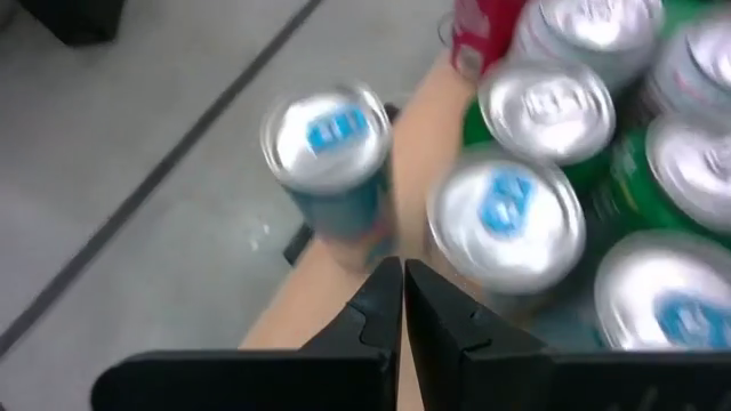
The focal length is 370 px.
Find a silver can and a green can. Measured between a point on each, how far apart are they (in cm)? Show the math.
Silver can: pixel (326, 130), depth ≈ 14.8 cm
Green can: pixel (541, 109), depth ≈ 15.3 cm
Offset in the image plane ≈ 8.9 cm
Depth offset = 15.3 − 14.8 = 0.5 cm
Total distance = √(offset in the image plane² + depth offset²) = √(8.9² + 0.5²) = 8.9 cm
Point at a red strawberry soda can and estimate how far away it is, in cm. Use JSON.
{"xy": [478, 55], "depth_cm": 27.9}
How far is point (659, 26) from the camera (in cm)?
17.1
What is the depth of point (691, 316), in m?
0.11
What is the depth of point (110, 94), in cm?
166.3
